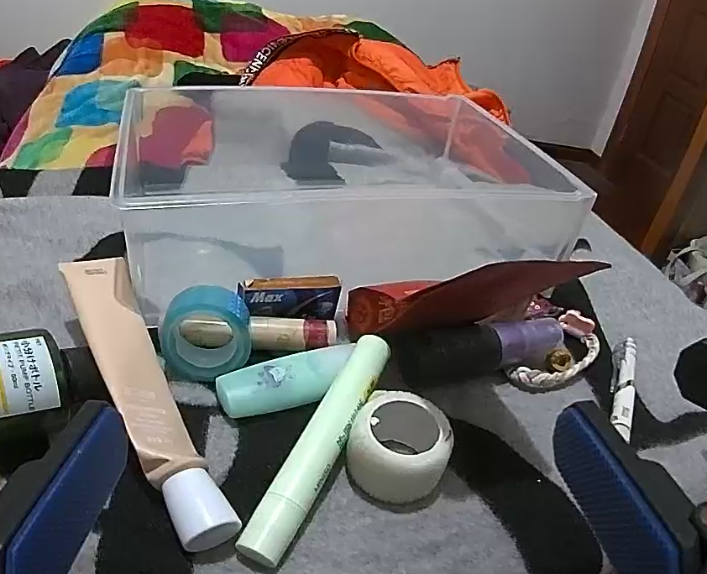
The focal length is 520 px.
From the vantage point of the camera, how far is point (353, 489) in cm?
18.6

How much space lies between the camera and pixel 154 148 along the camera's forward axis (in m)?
0.326

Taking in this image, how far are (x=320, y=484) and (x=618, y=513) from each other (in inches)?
4.54

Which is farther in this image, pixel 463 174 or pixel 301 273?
pixel 463 174

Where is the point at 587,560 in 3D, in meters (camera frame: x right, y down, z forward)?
(0.093, 0.110, 0.170)

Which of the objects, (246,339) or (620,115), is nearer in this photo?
(246,339)

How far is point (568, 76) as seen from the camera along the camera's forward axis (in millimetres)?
2144

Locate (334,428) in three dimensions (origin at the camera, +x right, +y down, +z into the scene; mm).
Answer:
(-7, 52, 186)

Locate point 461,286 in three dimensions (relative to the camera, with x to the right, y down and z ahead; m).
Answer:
(0.042, 0.000, 0.196)

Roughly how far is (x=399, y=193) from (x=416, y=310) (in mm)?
58

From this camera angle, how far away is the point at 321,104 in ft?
1.158

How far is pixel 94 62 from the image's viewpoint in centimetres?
71.4

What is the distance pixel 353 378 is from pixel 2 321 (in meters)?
0.176

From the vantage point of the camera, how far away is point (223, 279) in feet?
0.770

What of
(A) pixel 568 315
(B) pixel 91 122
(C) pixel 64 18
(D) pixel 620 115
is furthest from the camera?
(D) pixel 620 115

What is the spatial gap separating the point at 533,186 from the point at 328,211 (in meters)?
0.162

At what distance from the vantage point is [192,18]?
0.842 meters

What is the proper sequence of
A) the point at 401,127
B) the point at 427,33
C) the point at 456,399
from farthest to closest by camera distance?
the point at 427,33 > the point at 401,127 > the point at 456,399

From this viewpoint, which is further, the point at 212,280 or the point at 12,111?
the point at 12,111

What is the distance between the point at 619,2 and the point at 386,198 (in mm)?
2452

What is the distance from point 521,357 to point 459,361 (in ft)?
0.128

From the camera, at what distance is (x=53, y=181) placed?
333 millimetres

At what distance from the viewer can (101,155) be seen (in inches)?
21.81
